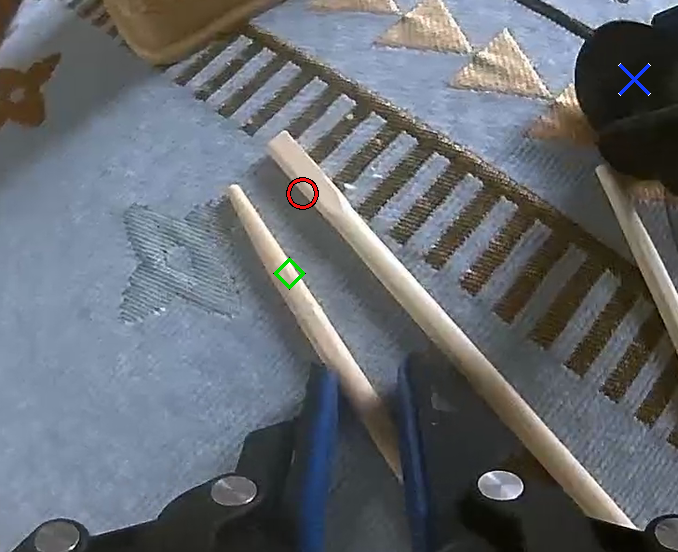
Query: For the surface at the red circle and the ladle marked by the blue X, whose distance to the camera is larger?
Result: The surface at the red circle, by depth.
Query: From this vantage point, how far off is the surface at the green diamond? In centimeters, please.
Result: The surface at the green diamond sits about 14.1 cm away.
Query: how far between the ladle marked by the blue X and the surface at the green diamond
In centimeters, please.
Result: The distance is about 9.8 cm.
